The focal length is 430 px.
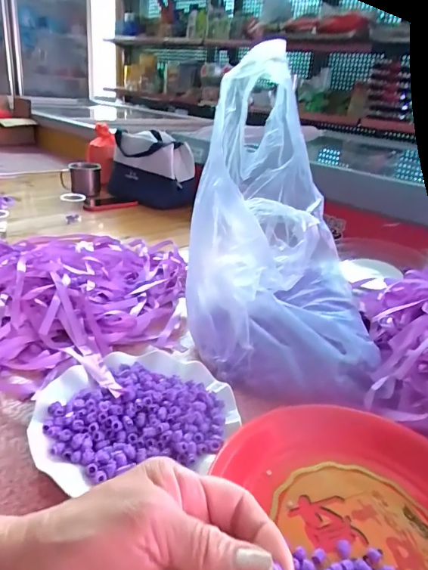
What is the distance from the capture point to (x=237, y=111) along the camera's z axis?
1.559ft

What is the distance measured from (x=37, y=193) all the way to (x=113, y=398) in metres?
0.991

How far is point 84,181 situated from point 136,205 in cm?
17.1

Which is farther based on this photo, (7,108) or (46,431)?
(7,108)

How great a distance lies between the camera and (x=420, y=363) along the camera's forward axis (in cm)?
45.7

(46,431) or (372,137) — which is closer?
(46,431)

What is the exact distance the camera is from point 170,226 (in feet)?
3.459

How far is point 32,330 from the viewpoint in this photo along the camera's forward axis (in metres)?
0.513

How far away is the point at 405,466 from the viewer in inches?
14.70

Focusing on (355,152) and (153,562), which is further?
(355,152)

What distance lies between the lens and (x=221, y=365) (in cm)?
47.4

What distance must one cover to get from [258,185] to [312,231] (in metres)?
0.099

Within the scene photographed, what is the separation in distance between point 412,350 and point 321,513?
0.206 metres

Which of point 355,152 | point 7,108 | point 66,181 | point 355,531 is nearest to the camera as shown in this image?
point 355,531

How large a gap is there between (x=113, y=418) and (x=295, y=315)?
0.771 ft

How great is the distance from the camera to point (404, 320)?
543 mm

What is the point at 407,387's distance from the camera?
45.6cm

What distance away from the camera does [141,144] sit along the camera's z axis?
1218 millimetres

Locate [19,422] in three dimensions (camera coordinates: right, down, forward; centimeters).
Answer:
(-18.5, 13.0, 40.4)

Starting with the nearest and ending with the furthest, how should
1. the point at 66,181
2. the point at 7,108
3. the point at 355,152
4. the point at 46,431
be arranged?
the point at 46,431 < the point at 66,181 < the point at 7,108 < the point at 355,152

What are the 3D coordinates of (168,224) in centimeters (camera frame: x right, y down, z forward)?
(-11.4, -15.2, 106.7)

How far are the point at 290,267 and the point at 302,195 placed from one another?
95 millimetres

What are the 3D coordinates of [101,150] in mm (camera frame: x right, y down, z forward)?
(-349, -417, 1325)
